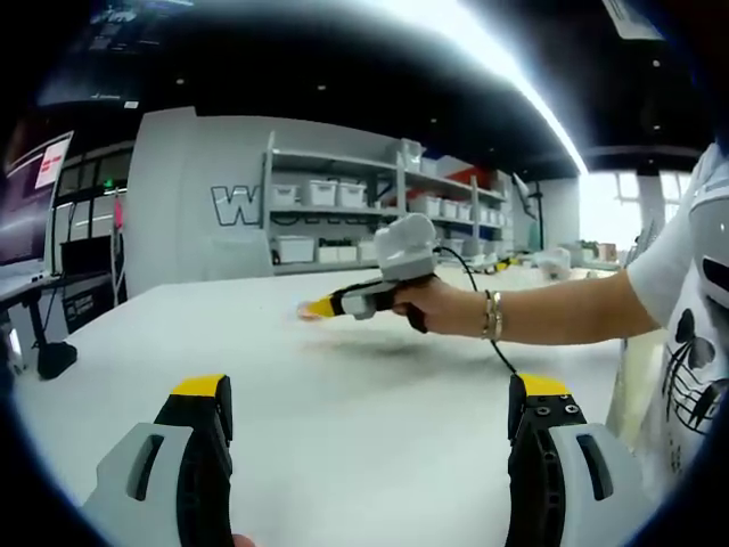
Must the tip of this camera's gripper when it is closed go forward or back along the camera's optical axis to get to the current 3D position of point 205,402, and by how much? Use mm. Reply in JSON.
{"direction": "back", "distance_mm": 54}

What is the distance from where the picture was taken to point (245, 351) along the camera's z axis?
0.969 ft

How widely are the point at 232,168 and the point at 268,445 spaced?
3.60m

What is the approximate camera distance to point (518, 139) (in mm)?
3620

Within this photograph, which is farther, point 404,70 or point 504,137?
point 504,137

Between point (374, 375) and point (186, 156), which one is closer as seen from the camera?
point (374, 375)

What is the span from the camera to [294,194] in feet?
9.04

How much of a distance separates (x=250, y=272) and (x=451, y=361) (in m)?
1.45

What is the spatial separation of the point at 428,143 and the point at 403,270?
4.80 meters

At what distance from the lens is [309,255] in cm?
302.2

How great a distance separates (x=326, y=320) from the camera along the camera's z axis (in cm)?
45.5

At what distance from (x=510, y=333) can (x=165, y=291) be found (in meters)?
1.08

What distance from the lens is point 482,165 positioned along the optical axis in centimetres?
495.2

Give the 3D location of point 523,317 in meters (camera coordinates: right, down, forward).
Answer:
(0.178, 0.049, 0.235)

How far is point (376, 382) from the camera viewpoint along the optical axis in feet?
0.78

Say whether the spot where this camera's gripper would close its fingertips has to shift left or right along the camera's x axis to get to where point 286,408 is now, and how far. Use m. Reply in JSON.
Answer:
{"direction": "left", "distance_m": 0.072}

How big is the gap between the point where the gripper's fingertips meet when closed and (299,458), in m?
0.09

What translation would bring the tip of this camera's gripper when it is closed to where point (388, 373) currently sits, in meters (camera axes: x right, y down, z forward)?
(0.024, 0.061, 0.133)

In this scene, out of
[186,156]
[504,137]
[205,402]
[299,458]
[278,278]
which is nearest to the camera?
[205,402]

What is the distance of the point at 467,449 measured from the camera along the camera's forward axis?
12.9cm

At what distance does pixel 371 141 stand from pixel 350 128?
0.46 metres

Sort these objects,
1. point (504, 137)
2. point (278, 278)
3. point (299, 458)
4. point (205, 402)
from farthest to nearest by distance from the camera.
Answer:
point (504, 137) > point (278, 278) > point (299, 458) > point (205, 402)

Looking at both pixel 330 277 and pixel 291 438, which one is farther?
pixel 330 277

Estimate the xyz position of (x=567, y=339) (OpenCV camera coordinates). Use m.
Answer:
(0.239, 0.078, 0.210)

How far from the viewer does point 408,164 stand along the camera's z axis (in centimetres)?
330.1

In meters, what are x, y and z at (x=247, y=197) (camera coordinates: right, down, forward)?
(-1.712, -1.079, 2.965)

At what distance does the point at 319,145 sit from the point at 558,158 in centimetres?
518.1
